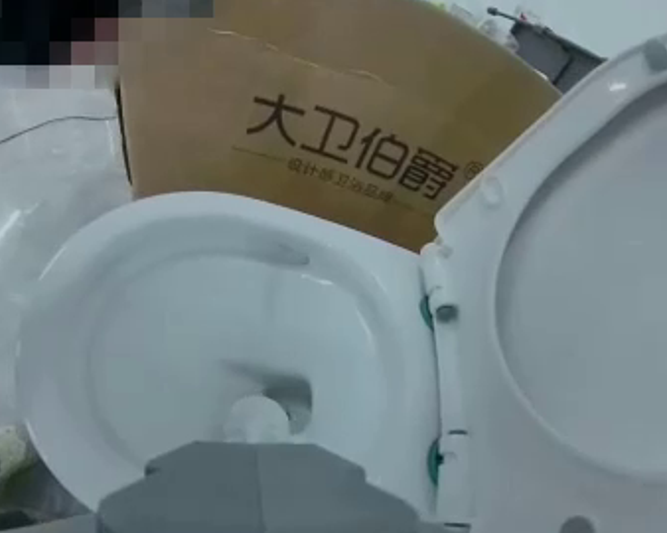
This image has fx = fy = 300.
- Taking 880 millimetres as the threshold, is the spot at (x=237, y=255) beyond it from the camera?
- No
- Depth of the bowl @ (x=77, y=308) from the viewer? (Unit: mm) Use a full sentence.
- The bowl @ (x=77, y=308) has a depth from the camera of 216 millimetres.
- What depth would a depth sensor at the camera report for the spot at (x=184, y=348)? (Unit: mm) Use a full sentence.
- The photo places the spot at (x=184, y=348) at a depth of 330 millimetres.
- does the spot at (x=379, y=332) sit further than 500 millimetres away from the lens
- No
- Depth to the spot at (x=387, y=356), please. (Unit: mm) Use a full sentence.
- Judging by eye, the spot at (x=387, y=356) is 334 millimetres from the camera.
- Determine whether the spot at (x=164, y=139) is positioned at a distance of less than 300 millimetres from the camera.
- No
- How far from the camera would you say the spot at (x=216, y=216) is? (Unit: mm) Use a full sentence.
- The distance from the camera to the spot at (x=216, y=216) is 325 millimetres.
